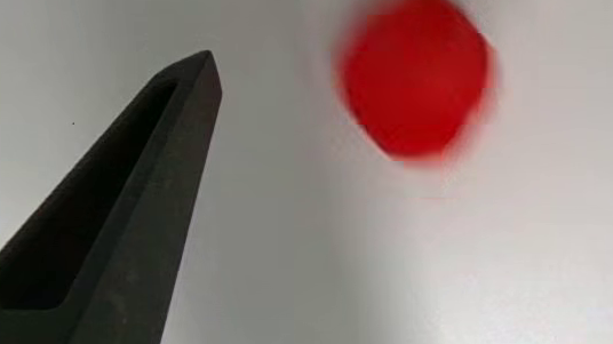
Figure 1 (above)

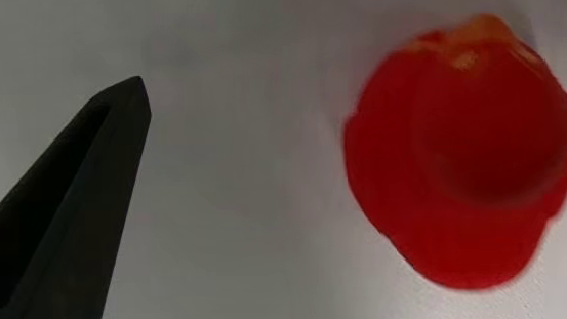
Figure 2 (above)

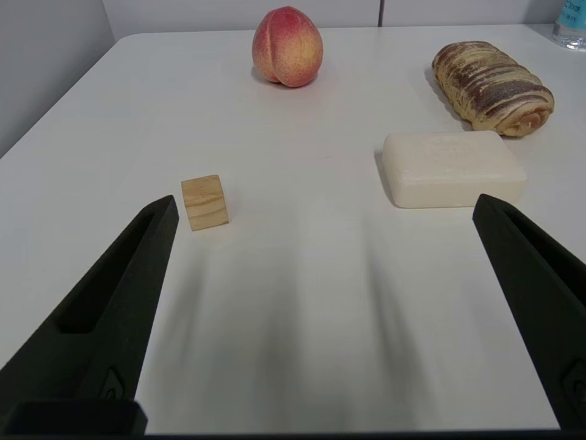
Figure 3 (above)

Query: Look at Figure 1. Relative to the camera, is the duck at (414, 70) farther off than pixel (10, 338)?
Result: Yep.
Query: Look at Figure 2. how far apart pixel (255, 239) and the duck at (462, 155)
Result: Around 5.8 centimetres, point to point.
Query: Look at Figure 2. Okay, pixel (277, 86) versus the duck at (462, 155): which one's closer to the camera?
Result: The duck at (462, 155) is nearer the lens.
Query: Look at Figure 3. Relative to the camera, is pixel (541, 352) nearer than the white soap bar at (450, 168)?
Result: Yep.
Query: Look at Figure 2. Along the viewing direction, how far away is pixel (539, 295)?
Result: Around 14.7 centimetres.
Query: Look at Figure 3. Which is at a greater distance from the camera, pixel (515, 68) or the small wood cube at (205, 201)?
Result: I think pixel (515, 68).
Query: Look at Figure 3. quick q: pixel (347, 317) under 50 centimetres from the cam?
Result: Yep.
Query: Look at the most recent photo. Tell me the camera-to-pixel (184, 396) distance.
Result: It's about 17.9 centimetres away.
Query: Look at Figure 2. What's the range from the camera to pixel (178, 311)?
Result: Looks like 14.7 centimetres.
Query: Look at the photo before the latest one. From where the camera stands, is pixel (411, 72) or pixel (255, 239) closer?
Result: Pretty sure it's pixel (411, 72).
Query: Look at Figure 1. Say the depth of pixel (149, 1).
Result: Depth: 23.0 centimetres.
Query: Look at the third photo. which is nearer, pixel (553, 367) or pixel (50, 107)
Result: Pretty sure it's pixel (553, 367).
